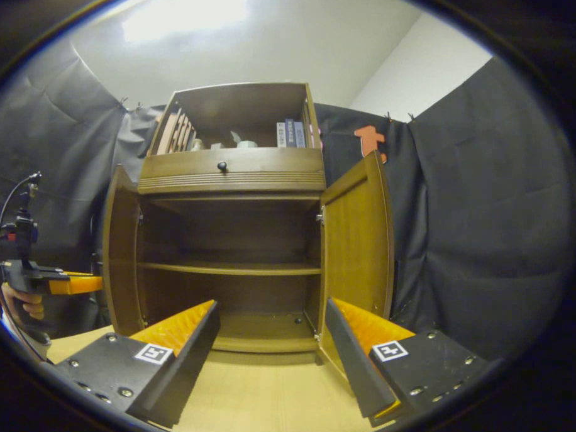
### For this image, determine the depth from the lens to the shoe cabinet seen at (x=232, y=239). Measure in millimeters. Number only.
780

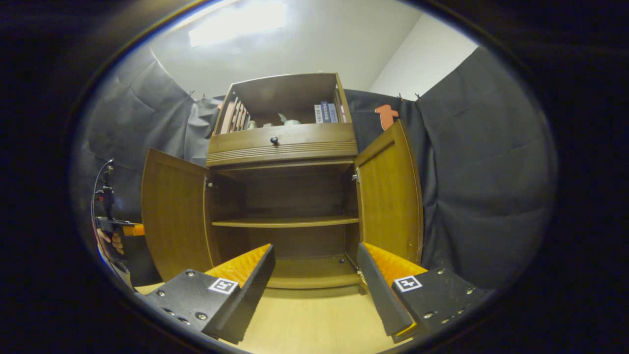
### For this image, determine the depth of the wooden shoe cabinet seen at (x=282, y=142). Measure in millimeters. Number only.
469

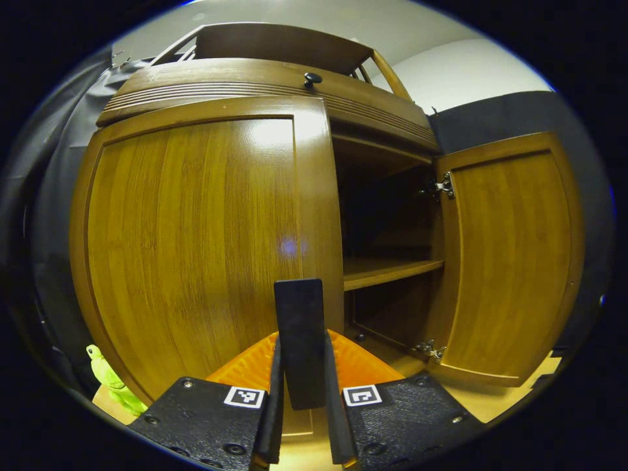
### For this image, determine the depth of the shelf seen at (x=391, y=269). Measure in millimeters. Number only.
324

